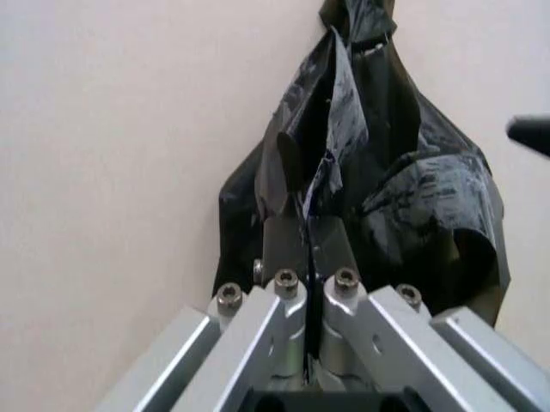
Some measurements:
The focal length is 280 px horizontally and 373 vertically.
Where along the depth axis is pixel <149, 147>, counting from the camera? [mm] 277 mm
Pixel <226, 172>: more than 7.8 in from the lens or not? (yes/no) yes
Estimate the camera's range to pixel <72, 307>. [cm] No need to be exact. 28 cm
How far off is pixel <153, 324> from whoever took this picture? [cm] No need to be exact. 31 cm
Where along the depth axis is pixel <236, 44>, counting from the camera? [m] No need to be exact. 0.29 m
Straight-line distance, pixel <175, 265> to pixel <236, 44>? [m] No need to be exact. 0.19 m
